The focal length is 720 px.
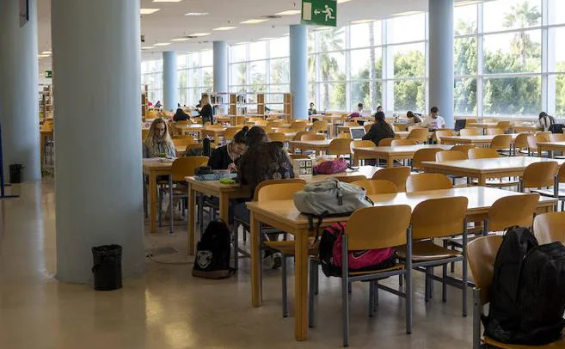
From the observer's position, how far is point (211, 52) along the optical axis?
33.5 metres

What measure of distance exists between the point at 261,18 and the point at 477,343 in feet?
56.1

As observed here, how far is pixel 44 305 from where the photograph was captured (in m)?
5.43

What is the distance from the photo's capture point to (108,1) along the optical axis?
5.79 m

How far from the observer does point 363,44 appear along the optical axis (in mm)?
22015

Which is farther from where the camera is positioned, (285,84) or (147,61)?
(147,61)

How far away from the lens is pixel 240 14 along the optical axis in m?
18.3

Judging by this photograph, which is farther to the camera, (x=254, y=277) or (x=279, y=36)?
(x=279, y=36)

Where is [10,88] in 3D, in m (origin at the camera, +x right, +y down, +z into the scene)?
(-4.55, -1.48, 12.69)

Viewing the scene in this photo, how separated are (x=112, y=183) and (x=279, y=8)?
38.8ft

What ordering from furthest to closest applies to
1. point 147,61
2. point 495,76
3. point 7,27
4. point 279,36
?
point 147,61 > point 279,36 > point 495,76 > point 7,27

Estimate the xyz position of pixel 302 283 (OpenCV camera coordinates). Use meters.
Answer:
(0.13, 0.65, 4.41)

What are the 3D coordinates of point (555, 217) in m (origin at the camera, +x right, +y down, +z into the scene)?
(1.45, 0.23, 3.73)

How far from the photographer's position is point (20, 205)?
10.1 metres

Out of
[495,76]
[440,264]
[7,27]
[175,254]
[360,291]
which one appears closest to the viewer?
[440,264]

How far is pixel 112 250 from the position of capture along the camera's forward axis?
580 cm

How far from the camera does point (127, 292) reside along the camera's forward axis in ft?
18.7

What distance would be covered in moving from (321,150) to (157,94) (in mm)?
33362

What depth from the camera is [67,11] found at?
577 centimetres

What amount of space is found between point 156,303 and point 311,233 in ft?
5.04

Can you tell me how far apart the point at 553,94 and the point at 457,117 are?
2.83 m

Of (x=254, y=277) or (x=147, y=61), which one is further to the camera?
(x=147, y=61)

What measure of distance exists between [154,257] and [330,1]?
6.47 metres
